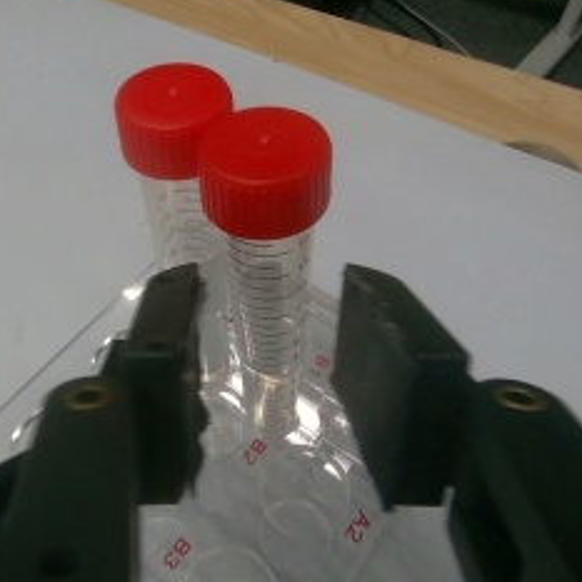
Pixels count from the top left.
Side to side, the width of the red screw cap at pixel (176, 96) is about 1.6 centimeters.
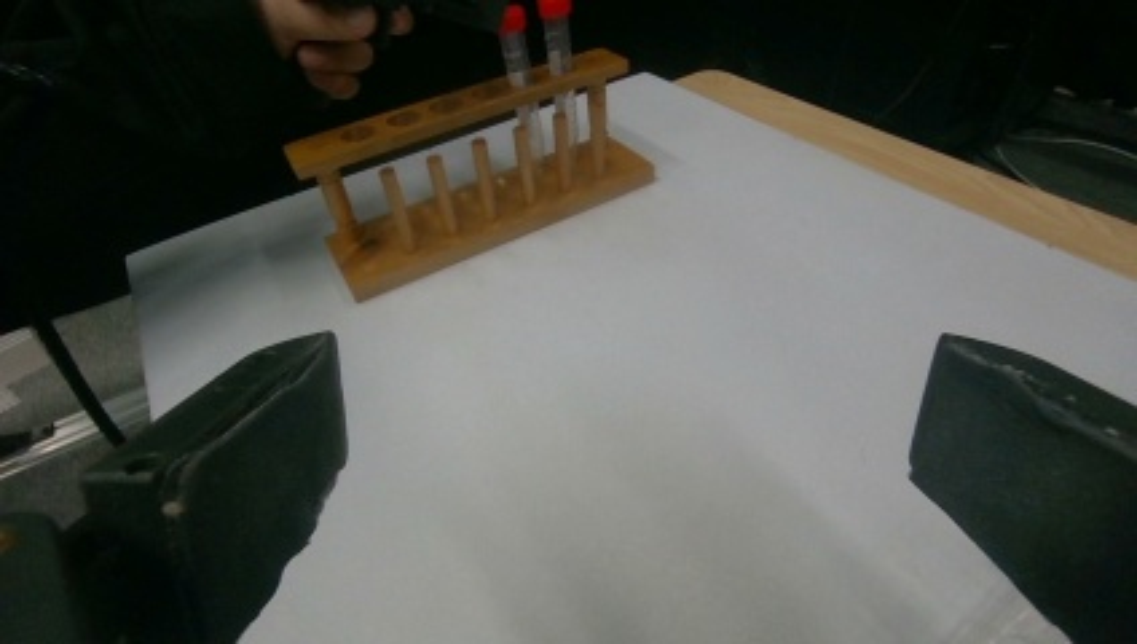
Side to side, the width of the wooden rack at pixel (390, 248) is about 10.3 centimeters.
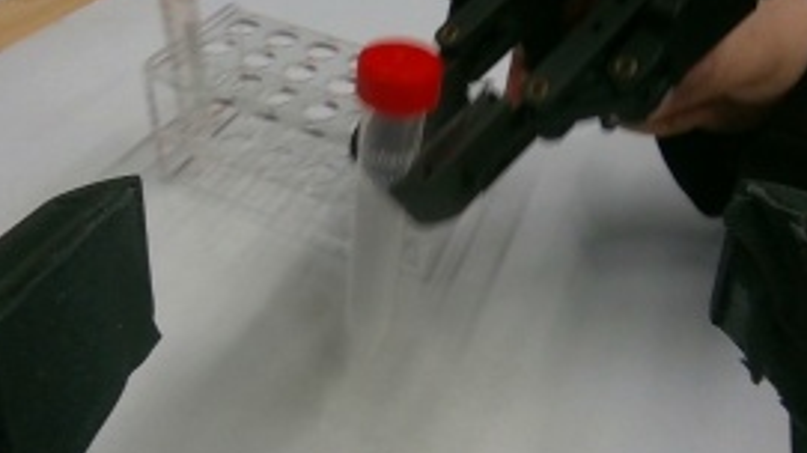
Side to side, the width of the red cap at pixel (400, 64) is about 2.0 centimeters.
